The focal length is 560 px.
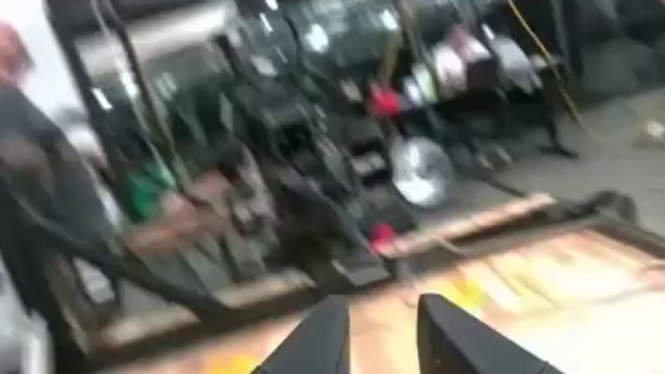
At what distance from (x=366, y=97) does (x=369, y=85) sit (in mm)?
102

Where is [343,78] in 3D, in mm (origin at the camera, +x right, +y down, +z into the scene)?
(91, -849, 4534)

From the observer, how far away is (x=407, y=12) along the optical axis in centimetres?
457.4

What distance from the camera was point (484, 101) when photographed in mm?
4780

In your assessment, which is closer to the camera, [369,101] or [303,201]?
[303,201]

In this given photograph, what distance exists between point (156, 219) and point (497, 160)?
11.771 feet

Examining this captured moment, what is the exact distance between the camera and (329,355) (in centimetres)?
7.6

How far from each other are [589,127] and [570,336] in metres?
5.085

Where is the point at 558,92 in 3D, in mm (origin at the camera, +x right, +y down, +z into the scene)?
(1959, -813, 4908)

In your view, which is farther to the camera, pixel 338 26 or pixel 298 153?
pixel 338 26

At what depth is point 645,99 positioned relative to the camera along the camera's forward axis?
16.721 ft

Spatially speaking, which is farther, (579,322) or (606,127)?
(606,127)

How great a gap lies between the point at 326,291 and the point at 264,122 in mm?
255

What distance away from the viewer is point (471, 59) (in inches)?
184.19

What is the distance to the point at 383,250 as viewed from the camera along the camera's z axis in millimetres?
884

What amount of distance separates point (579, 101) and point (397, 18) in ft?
5.855

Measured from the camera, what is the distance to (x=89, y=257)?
71.3 centimetres

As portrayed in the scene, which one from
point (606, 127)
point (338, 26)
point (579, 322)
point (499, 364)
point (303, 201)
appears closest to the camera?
point (499, 364)

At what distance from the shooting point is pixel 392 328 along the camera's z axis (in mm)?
640

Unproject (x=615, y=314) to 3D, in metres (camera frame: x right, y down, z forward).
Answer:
(0.273, 0.122, 0.528)

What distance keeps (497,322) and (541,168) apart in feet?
13.660

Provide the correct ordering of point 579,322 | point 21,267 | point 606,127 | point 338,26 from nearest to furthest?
point 579,322 → point 21,267 → point 338,26 → point 606,127

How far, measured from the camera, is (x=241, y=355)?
0.680 m
